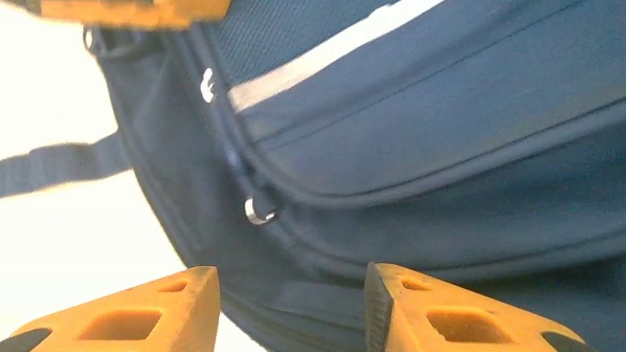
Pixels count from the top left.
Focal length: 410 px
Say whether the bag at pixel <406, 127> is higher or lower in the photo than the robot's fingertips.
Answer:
higher
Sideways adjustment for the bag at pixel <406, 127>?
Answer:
34 mm right
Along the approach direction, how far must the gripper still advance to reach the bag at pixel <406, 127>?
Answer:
around 46 mm
